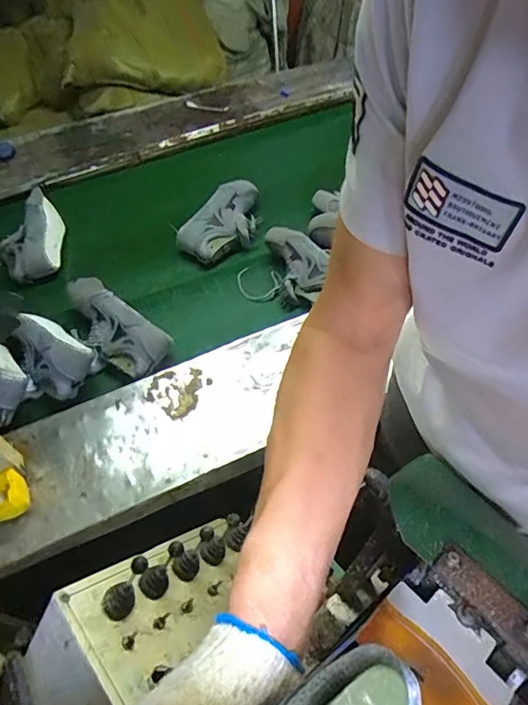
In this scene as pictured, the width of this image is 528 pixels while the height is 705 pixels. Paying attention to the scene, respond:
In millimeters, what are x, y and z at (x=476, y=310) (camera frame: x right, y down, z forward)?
(132, -26, 299)

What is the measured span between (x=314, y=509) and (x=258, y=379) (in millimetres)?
554

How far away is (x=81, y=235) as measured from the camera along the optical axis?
119.8 centimetres

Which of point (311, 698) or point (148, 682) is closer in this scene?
point (311, 698)

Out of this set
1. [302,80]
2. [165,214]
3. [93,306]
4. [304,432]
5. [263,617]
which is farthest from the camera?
[302,80]

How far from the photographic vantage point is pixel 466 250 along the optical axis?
27.1 cm

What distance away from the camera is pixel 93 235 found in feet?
4.08

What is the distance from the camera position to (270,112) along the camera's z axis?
1428 mm

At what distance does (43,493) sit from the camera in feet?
2.57

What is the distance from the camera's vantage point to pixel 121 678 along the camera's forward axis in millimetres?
553

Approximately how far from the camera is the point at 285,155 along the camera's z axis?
1.40 m

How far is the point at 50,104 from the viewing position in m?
1.95

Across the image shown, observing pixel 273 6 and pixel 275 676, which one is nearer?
pixel 275 676

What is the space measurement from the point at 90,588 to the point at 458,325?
1.848 ft

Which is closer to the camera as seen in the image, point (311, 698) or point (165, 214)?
point (311, 698)

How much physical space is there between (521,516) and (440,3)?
0.47 metres

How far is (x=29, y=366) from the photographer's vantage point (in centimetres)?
93.8

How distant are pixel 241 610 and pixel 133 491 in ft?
1.70

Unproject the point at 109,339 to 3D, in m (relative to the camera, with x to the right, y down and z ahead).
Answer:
(-0.305, -0.026, 0.946)

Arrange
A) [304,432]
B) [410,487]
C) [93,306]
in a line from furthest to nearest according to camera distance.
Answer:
[93,306] > [410,487] > [304,432]

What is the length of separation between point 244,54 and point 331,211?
55.12 inches

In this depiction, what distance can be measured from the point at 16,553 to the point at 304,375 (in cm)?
60.6

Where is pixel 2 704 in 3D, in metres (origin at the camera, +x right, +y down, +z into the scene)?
(-0.343, 0.462, 0.631)
